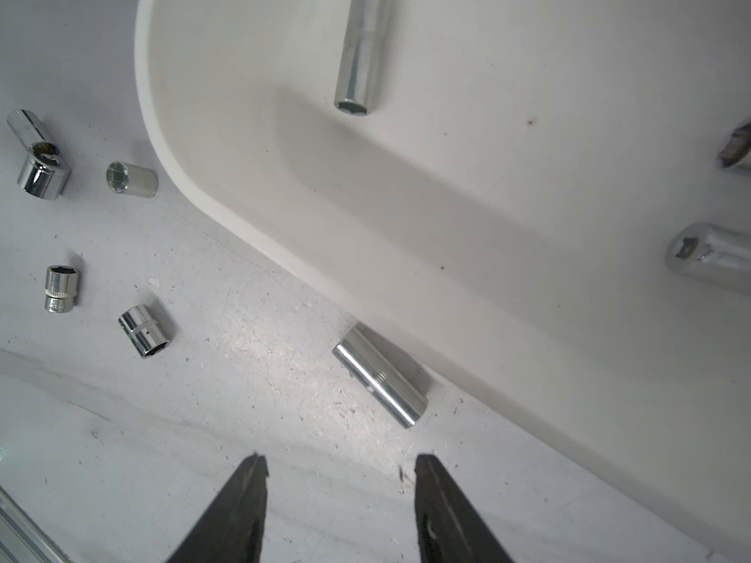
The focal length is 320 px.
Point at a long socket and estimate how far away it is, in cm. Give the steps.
Position in the image: (381, 375)
Edge pixels: (343, 337), (419, 417)
Apparent span = √((419 − 343)² + (417 − 337)²) = 110 px
Real span ≈ 5.0 cm
Depth = focal length × real span / apparent span = 320 × 5.0 / 110 = 14.5 cm
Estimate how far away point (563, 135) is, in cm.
12.7
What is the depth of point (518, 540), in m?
0.152
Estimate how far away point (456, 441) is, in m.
0.155
